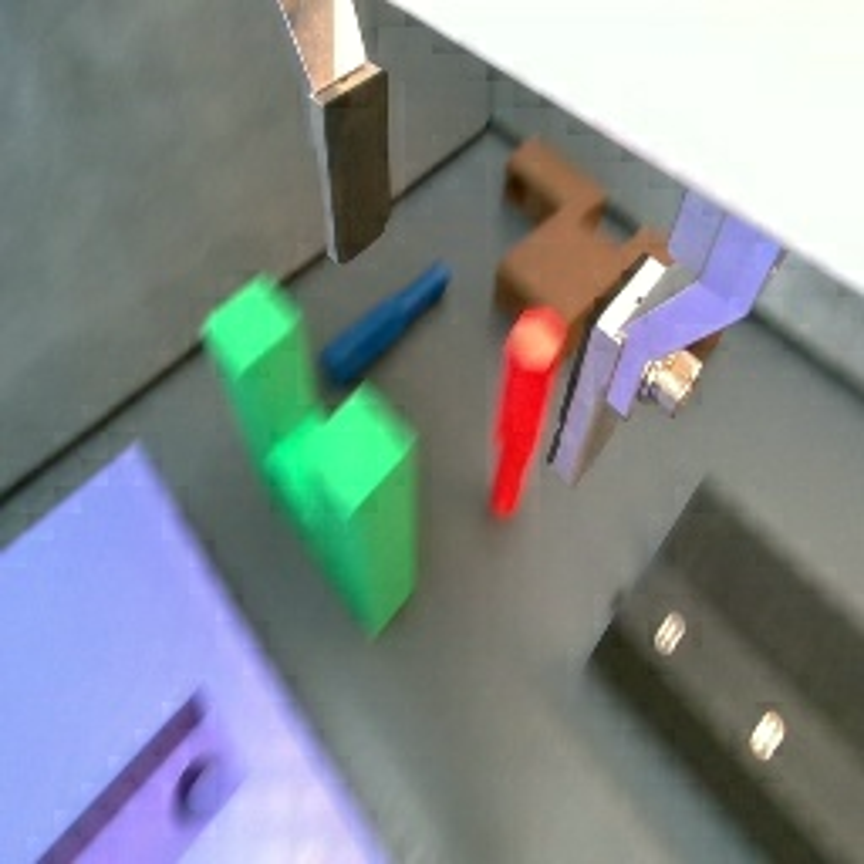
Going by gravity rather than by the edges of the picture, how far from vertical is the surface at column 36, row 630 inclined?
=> 89 degrees
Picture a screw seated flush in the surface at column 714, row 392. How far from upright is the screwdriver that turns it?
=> 0 degrees
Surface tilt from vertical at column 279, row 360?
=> 0 degrees
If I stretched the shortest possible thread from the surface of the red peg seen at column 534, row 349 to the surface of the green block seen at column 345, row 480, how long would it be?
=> 49 mm
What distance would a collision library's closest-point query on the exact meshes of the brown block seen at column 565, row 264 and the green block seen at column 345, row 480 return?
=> 149 mm
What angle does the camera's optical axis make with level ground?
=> 54 degrees
